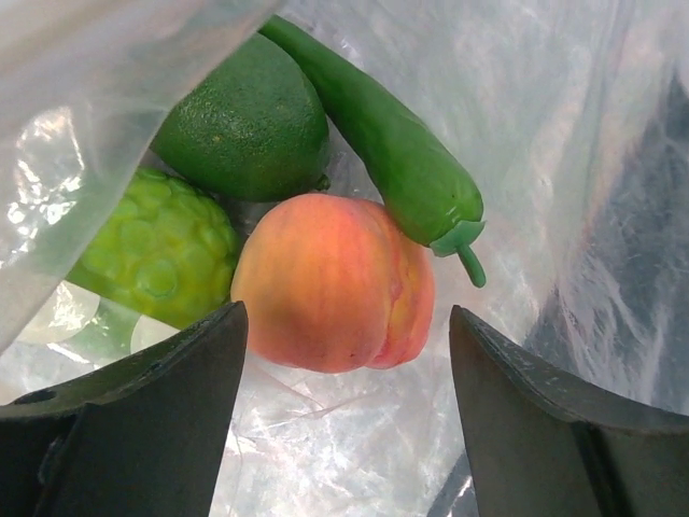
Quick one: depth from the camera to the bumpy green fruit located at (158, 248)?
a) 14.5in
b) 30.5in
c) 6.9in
c
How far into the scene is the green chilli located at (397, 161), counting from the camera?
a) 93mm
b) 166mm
b
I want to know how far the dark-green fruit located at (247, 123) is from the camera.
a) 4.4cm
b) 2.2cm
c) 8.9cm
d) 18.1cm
d
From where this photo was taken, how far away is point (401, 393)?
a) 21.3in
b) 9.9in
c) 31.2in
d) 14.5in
b
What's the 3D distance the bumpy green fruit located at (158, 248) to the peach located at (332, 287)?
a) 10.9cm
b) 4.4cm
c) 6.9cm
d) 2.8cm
c
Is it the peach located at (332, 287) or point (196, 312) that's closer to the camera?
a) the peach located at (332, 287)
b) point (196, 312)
a
